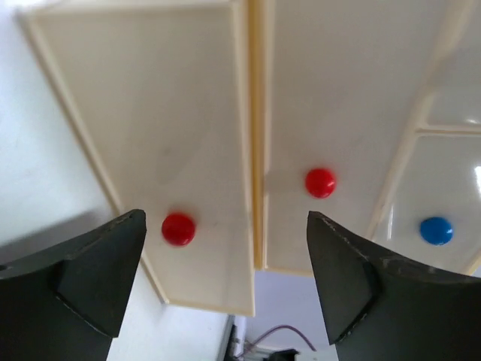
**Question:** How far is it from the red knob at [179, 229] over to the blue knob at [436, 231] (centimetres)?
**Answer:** About 16.7 cm, straight-line.

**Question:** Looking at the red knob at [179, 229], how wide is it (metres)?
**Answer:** It's about 0.019 m across.

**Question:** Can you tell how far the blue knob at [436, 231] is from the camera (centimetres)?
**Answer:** Approximately 19.4 cm.

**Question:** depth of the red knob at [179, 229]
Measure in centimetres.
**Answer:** Looks like 16.2 cm.

